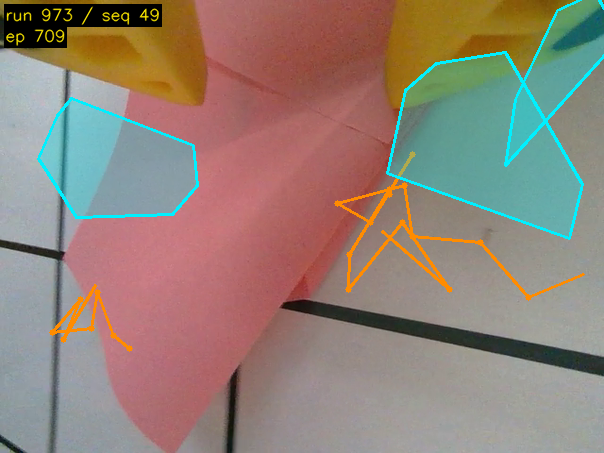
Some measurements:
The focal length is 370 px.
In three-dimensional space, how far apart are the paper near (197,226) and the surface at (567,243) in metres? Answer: 0.100 m.
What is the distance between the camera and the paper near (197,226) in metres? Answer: 0.122 m.
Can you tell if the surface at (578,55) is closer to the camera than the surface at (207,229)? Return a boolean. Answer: True
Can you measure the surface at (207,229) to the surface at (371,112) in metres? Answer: 0.062 m.
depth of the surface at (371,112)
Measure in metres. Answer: 0.094 m.
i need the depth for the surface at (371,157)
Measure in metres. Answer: 0.095 m.
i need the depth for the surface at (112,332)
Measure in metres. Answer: 0.147 m.
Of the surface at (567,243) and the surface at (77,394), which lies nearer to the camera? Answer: The surface at (567,243).
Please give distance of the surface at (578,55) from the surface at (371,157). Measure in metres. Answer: 0.047 m.
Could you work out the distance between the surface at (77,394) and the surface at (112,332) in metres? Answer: 0.038 m.
